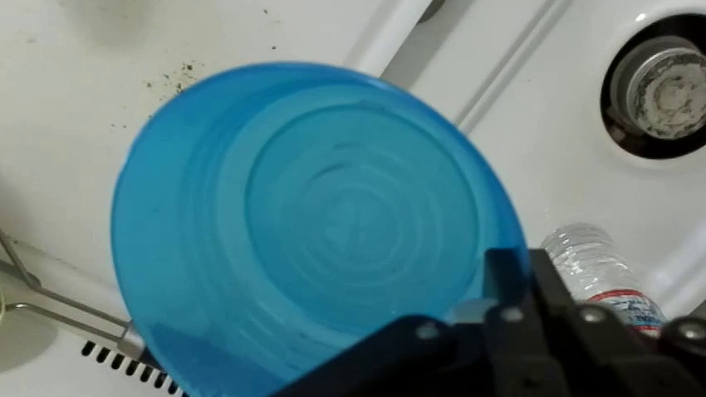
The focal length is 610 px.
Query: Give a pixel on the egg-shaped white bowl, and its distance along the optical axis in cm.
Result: This image doesn't seem to have an egg-shaped white bowl in it.
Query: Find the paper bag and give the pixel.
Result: I can't answer that: there isn't a paper bag in the photo.
